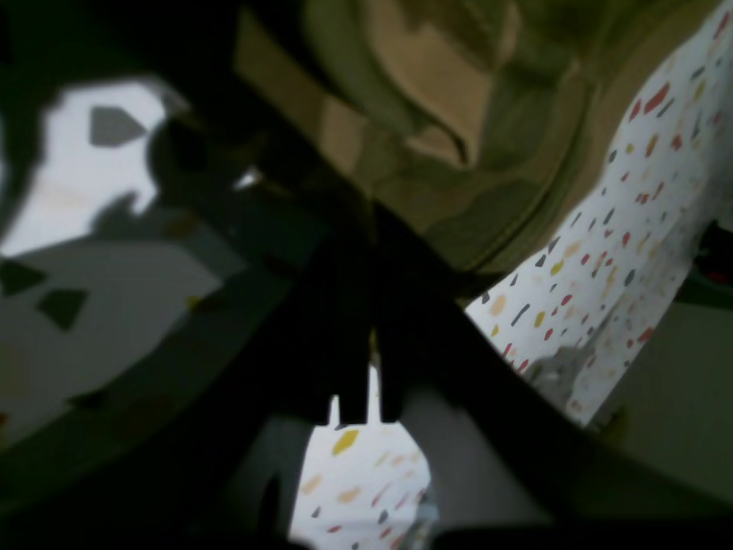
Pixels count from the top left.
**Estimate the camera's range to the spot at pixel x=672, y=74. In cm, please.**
I'd say 21.8 centimetres.

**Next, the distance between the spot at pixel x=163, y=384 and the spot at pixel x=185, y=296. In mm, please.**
About 25 millimetres apart.

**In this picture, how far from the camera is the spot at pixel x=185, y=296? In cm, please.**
9.2 centimetres, roughly.

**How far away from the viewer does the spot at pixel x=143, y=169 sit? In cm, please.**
Roughly 7.6 centimetres from the viewpoint.

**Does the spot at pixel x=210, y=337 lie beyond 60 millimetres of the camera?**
Yes

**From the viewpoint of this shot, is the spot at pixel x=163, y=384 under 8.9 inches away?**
Yes

